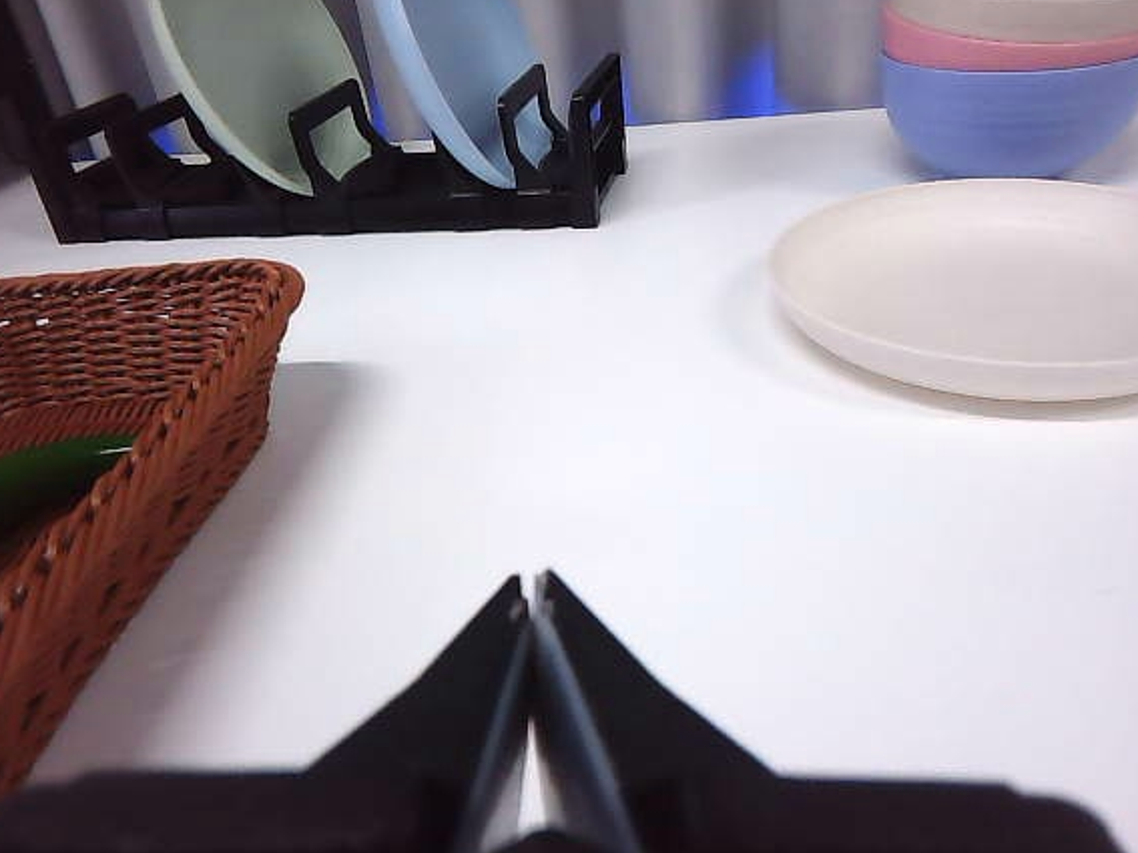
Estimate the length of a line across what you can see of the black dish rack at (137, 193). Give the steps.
Actual size ≈ 41.4 cm
Edges: (40, 187), (622, 139)
Size in pixels = √((622 - 40)² + (187 - 139)²) = 584 px
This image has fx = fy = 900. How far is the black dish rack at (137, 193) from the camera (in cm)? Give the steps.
Depth = focal length · actual size / size in pixels = 900 · 41.4 / 584 = 63.8 cm
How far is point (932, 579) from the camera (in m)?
0.273
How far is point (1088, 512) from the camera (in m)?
0.288
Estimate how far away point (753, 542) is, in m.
0.297
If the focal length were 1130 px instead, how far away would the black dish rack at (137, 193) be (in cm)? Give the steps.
Depth = focal length · actual size / size in pixels = 1130 · 41.4 / 584 = 80.1 cm
